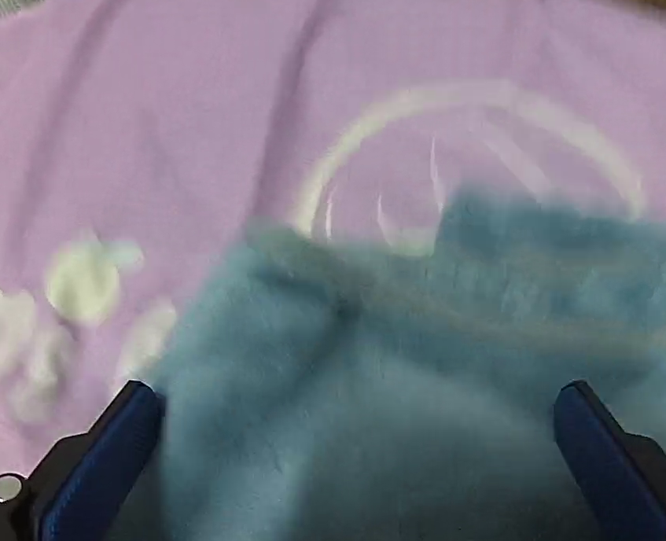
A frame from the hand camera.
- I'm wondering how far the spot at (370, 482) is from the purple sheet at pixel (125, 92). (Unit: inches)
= 9.8
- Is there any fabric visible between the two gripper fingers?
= Yes, there is.
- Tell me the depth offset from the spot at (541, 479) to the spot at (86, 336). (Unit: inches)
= 2.2
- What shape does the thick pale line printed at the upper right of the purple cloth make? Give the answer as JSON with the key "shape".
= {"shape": "curved arc"}
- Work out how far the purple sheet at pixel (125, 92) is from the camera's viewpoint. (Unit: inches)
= 9.9
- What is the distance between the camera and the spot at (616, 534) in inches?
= 2.8
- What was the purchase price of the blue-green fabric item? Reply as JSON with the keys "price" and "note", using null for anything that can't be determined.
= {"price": null, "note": "The photo can't show what it cost."}
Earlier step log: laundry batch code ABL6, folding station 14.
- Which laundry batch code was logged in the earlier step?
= Batch code ABL6.
